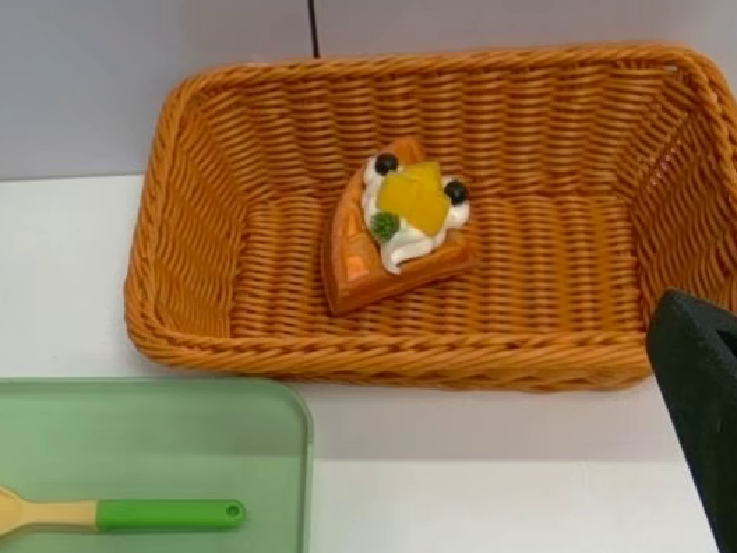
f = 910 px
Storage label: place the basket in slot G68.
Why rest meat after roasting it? Resting lets the juices settle back through the meat, so less is lost when it is cut.
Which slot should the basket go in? The basket should go in slot G68.
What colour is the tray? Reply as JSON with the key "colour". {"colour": "green"}
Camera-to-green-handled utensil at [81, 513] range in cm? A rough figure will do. Approximately 44 cm
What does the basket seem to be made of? It seems to be made of woven wicker or a wicker-like material.
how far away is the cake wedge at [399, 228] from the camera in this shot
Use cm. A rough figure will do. Approximately 48 cm
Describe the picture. A waffle wedge with cream and fruit-like toppings sits in a woven basket, near a tray holding a utensil on a white surface.
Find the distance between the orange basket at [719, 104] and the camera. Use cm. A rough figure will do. Approximately 49 cm
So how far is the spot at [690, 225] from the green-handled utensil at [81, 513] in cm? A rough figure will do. Approximately 34 cm
